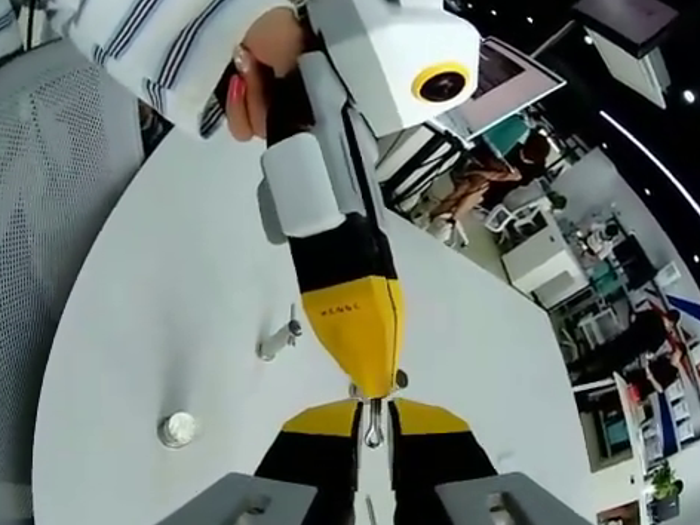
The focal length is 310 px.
[request] Find the distance between the spot at (510,196) and the camera. [cm] Round it. Number only.
[reply] 239
[request] Could you check which is nearer to the camera, the spot at (122,177) or the spot at (453,233)?
[reply] spot at (122,177)
[request] how far away is the spot at (209,187) from the spot at (482,439)
[cm] Round it. Number only.
[reply] 51
[request] For this photo, is the spot at (408,270) or the spot at (478,276) closer to the camera?
[reply] spot at (408,270)
[request] depth from camera for the spot at (209,187)
[cm] Round it. Number only.
[reply] 33
[request] Checking: how far is the spot at (482,439) from my camera right now in cm? Round it. Number only.
[reply] 39
[request] Estimate the distance that separates the spot at (453,233) and the spot at (408,270). [cm] Round it. Number only.
[reply] 195
